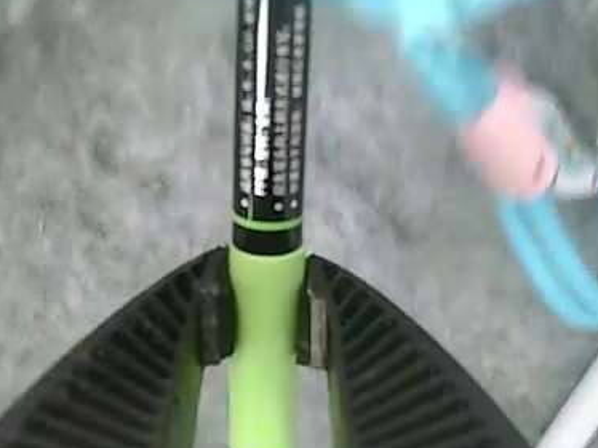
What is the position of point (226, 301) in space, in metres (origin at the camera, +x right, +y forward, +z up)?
(-0.012, 0.124, -0.013)

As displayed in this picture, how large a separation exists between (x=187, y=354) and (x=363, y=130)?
10.8 centimetres

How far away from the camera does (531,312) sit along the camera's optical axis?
0.749 feet

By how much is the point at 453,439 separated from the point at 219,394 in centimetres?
16.6

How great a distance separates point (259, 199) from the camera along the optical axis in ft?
0.393

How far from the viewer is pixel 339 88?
0.636 feet

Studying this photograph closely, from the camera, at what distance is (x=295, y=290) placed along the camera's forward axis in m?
0.130

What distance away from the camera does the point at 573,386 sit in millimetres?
242

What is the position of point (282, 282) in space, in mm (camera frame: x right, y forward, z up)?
(-3, 127, -10)

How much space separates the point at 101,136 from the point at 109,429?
4.94 inches

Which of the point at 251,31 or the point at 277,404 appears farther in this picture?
the point at 277,404

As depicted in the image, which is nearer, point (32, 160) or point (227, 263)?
point (227, 263)

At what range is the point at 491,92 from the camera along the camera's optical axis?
7.10 inches

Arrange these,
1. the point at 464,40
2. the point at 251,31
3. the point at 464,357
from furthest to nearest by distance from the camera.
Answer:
the point at 464,357 → the point at 464,40 → the point at 251,31

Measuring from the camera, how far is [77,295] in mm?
229

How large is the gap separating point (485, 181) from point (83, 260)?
122mm

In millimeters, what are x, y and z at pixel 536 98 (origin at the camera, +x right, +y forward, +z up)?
(63, 186, 33)

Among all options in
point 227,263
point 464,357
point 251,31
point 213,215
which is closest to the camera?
point 251,31

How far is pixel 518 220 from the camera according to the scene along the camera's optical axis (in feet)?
0.695

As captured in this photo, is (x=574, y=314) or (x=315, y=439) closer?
(x=574, y=314)

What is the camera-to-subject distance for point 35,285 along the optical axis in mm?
227

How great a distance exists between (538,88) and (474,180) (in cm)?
3.1

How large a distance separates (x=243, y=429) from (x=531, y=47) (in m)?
0.121
